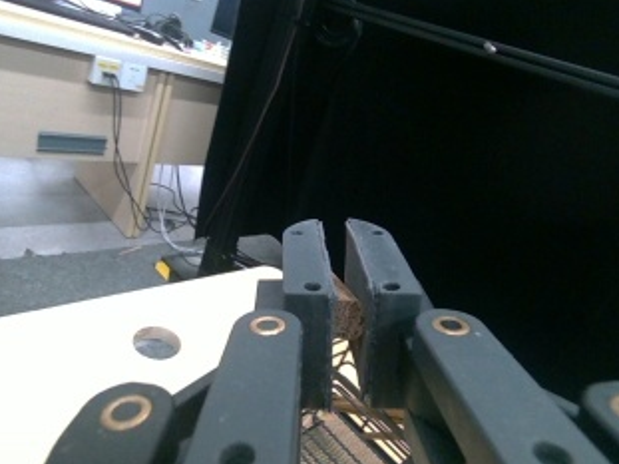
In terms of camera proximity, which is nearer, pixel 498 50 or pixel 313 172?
pixel 498 50

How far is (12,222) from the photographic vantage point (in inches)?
59.54

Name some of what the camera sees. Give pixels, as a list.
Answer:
- brown chopstick [349, 315]

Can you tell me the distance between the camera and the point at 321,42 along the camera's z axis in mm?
1379

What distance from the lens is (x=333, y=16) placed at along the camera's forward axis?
1.353 metres

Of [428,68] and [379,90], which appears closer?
[428,68]

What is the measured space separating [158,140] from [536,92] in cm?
119.3

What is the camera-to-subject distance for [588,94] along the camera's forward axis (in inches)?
38.68

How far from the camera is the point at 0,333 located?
37.0 cm

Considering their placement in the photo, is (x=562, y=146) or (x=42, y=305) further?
(x=42, y=305)

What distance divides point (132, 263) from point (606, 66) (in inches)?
58.91

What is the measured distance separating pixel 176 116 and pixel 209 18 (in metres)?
0.788

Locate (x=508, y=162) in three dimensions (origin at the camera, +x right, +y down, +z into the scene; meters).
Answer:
(0.498, -0.175, 1.106)

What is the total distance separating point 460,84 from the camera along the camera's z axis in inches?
45.98

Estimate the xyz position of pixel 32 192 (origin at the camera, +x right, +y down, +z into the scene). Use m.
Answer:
(-1.160, -0.167, 1.745)

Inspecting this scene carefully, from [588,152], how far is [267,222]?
1.052 m

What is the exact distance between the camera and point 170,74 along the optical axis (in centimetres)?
144.9

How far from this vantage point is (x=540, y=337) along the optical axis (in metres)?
1.083
